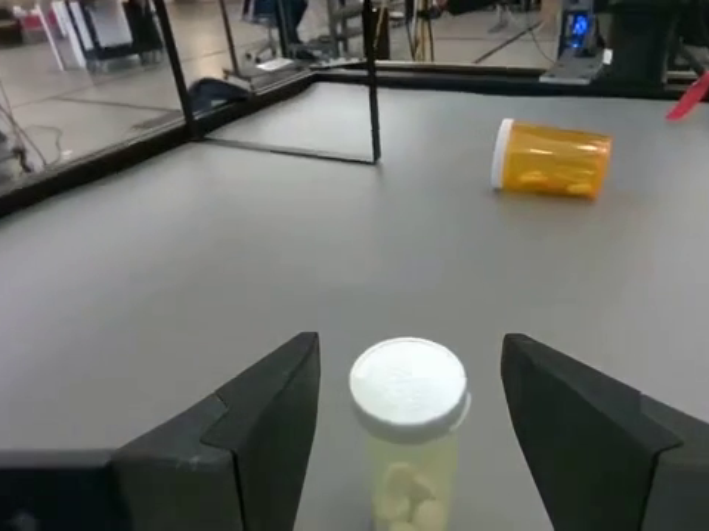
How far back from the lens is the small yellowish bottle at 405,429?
97 mm

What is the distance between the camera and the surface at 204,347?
217 mm

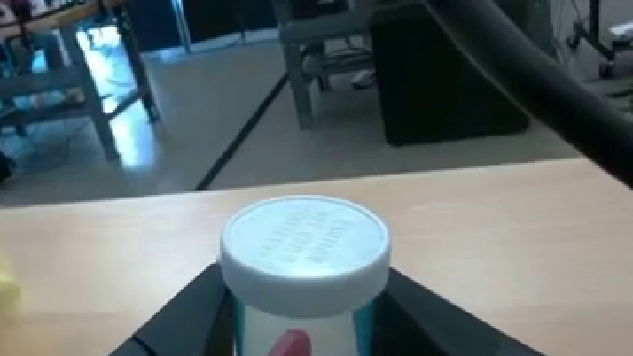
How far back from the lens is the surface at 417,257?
196 mm

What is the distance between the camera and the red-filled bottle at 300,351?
89 mm

